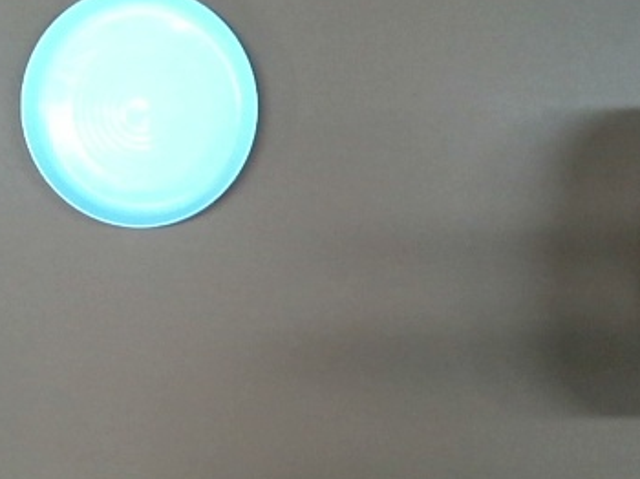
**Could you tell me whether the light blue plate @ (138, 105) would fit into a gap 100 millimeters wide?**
no

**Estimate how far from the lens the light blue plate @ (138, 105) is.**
~22.3 inches

